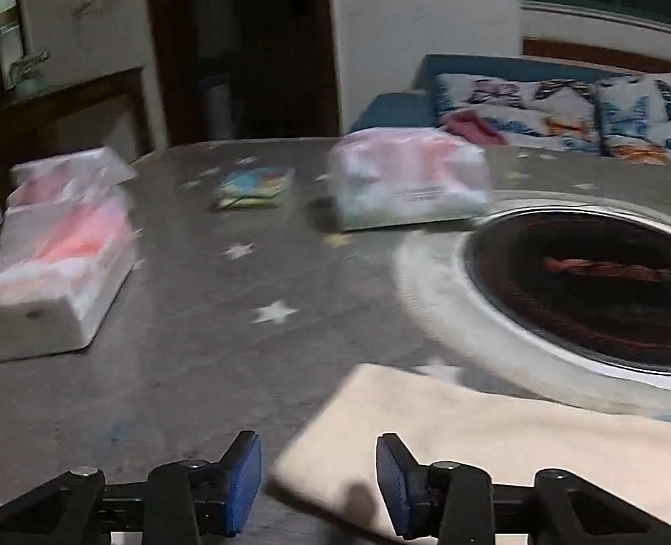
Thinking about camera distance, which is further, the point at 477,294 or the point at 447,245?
the point at 447,245

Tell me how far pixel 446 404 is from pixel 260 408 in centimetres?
8.4

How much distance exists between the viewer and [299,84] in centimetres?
326.5

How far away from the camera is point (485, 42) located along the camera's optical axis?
1.81 metres

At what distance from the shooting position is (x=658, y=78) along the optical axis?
151.6 centimetres

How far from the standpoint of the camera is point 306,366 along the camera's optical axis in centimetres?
24.6

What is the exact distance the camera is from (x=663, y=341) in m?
0.25

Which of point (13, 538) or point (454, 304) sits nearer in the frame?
point (13, 538)

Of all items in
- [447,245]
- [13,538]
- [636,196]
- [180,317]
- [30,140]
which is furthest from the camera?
[30,140]

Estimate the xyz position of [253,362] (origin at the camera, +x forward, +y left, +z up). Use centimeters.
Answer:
(25.1, 4.3, -4.6)

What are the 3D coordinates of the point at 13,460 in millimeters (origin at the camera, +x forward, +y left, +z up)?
(190, 156, -87)

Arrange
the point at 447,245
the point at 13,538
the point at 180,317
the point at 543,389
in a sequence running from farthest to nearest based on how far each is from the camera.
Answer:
the point at 447,245, the point at 180,317, the point at 543,389, the point at 13,538

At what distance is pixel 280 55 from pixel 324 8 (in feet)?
5.12

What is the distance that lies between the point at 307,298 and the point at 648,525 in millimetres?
253

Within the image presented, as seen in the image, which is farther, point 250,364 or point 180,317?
point 180,317

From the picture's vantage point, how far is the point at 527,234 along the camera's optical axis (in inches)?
14.98

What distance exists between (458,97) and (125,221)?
5.331 ft

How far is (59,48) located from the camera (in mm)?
2096

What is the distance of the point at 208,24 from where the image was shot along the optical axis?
3.26 meters

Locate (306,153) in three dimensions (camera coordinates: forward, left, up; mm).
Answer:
(607, 35, 149)

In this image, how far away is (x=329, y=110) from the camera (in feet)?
6.85

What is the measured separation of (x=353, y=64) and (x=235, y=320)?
1904 mm

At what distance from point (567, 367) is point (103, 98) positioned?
7.151 feet
